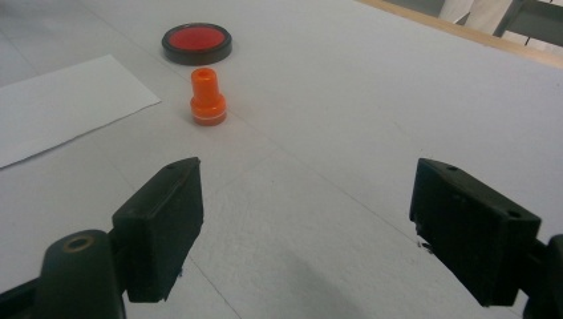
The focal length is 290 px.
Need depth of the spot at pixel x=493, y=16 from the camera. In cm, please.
About 214.0 centimeters.

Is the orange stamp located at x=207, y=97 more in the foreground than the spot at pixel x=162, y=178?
Nope.

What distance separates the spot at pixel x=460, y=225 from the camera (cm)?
About 7.6 centimeters.

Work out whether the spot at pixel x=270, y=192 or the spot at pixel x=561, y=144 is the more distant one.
The spot at pixel x=561, y=144.

